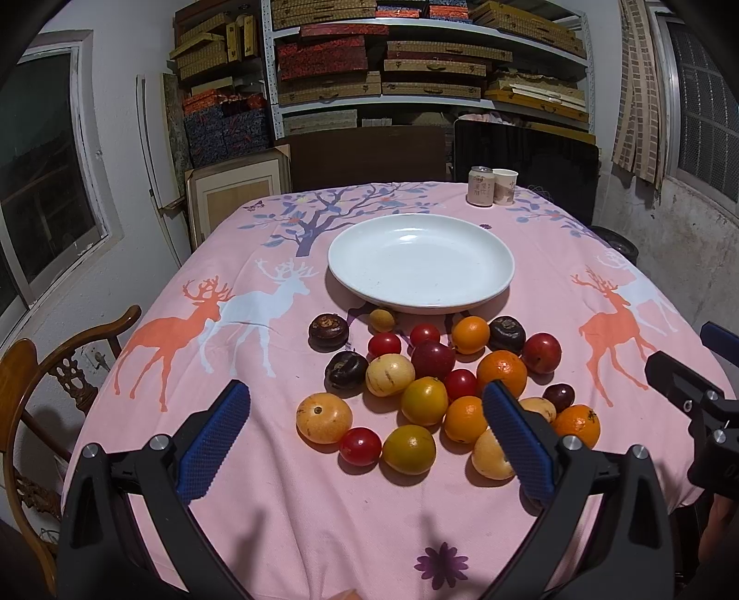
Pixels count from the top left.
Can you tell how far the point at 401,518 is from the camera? 0.151 m
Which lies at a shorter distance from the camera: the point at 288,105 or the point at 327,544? The point at 327,544
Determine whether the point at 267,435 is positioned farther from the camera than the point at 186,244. Nope
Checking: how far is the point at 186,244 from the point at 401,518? 1.814 m
